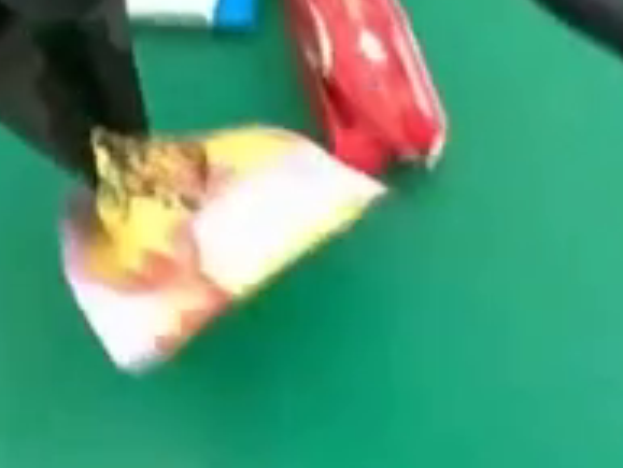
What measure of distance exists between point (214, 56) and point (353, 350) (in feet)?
0.34

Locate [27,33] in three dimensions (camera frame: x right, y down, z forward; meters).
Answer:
(-0.059, -0.042, 0.216)

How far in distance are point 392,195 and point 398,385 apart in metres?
0.05

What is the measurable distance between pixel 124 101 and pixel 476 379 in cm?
10.3

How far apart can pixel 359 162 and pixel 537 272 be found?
51mm

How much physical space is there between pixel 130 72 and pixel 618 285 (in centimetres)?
12.1

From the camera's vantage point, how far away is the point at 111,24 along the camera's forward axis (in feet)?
0.78

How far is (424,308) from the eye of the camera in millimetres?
262

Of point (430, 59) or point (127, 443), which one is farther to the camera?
point (430, 59)

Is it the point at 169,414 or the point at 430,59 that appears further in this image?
the point at 430,59

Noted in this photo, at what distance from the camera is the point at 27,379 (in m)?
0.26

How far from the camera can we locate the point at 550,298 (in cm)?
26.0

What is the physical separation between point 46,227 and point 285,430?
0.09 meters

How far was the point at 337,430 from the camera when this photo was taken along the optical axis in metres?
0.25

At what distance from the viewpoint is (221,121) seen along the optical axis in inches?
11.78

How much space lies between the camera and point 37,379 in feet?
0.86

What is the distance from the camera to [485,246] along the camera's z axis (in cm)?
26.9

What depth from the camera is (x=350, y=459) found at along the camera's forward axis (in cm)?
24.4

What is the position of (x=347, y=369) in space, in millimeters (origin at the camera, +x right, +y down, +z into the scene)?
(8, 32, 256)

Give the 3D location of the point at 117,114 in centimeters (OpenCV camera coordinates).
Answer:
(-4.5, -2.8, 24.4)
